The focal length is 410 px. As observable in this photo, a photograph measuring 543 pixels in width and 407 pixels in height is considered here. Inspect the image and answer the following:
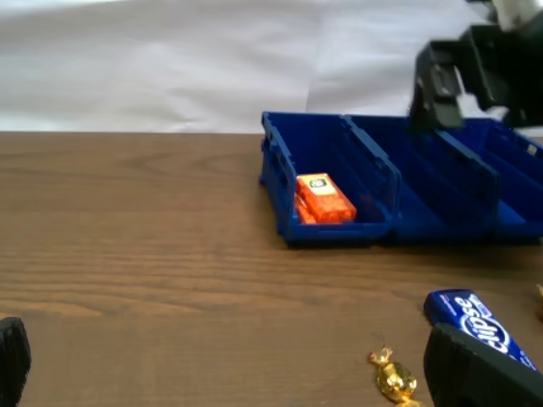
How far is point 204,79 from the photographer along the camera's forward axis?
56.9 cm

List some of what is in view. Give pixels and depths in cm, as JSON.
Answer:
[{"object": "blue bar", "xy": [471, 321], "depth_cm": 32.1}, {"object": "counter", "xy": [76, 258], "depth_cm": 35.3}]

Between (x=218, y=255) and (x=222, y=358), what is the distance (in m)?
0.112

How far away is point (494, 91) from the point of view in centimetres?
29.3

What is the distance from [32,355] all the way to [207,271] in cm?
15.1

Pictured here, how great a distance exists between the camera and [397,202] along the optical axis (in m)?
0.391

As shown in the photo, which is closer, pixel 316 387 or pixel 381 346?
pixel 316 387

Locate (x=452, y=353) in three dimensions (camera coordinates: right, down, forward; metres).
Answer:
(0.036, 0.030, 0.088)

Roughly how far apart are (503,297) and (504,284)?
20 mm

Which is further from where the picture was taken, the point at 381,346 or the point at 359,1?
the point at 359,1

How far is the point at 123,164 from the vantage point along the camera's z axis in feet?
1.666

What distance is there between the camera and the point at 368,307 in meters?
0.354

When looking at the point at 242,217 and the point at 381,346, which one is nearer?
the point at 381,346

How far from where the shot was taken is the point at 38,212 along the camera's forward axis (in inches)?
15.80

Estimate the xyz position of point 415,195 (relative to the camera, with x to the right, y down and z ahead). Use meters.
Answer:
(0.169, -0.009, 0.514)

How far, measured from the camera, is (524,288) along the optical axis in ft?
1.318

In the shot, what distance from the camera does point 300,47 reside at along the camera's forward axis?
1.872 feet

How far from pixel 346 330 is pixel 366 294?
0.152 ft
